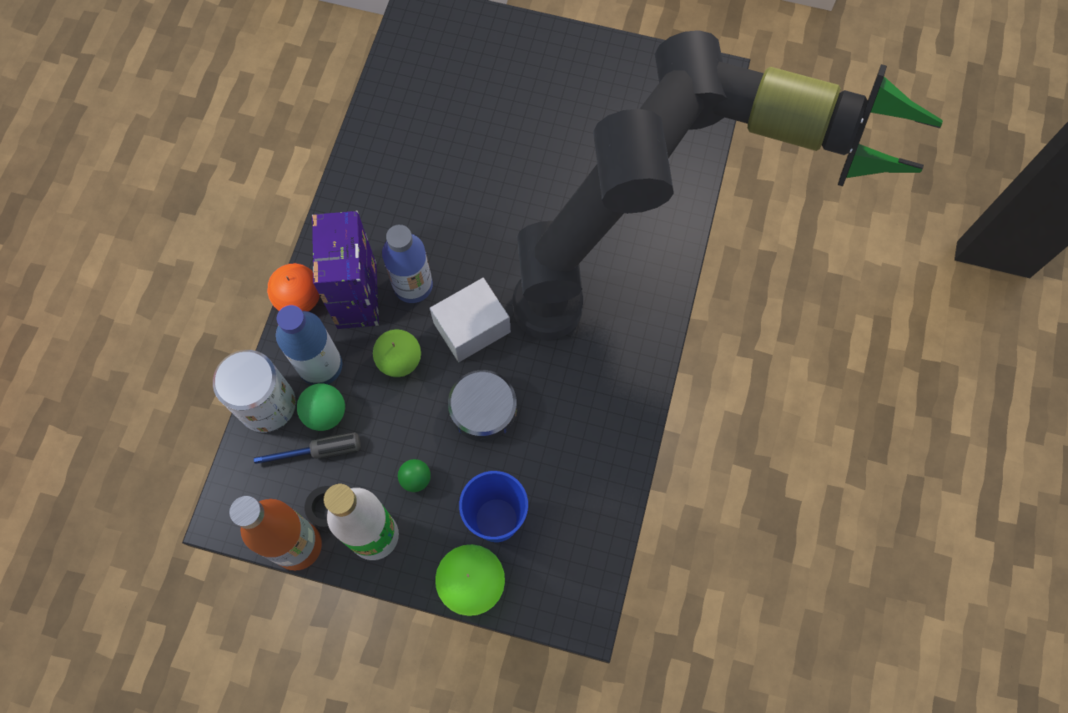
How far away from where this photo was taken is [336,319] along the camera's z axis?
4.147 ft

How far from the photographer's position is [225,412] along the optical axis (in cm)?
209.3

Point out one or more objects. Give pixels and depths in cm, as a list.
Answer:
- bottle (308,346): 115.3 cm
- screwdriver (320,448): 122.1 cm

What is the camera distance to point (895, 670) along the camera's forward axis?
6.316 ft

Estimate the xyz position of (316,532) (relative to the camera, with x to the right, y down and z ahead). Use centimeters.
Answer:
(-26.0, 21.0, 119.0)

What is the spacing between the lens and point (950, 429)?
2.083m

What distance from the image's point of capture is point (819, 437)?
207.6 centimetres

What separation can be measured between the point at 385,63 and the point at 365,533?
0.712 meters

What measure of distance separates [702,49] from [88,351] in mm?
1617

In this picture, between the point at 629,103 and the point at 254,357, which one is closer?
the point at 254,357

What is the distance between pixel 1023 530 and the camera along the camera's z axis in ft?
6.607

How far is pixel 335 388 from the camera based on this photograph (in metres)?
1.229

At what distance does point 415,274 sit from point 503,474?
0.912ft

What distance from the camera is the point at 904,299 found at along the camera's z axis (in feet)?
7.148

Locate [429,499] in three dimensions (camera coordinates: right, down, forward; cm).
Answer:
(-12.9, 17.6, 122.4)

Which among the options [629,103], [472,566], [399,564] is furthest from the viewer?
[629,103]

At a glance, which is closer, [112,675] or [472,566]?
[472,566]

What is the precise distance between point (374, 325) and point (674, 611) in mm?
987
